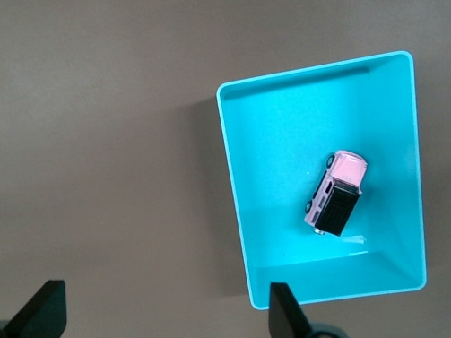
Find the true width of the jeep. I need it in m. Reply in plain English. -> For the jeep, the width is 0.057 m.
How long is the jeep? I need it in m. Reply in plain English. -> Judging from the image, the jeep is about 0.131 m long.
